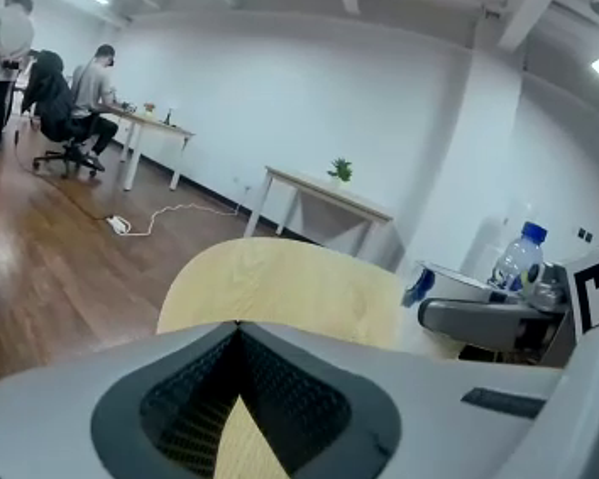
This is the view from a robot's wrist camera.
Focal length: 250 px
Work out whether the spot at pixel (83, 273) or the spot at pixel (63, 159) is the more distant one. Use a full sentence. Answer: Of the spot at pixel (83, 273) and the spot at pixel (63, 159), the one with the larger depth is the spot at pixel (63, 159).
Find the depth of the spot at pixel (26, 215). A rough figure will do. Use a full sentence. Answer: The distance from the camera to the spot at pixel (26, 215) is 1.0 m.
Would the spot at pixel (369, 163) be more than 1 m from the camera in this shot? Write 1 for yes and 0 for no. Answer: 1
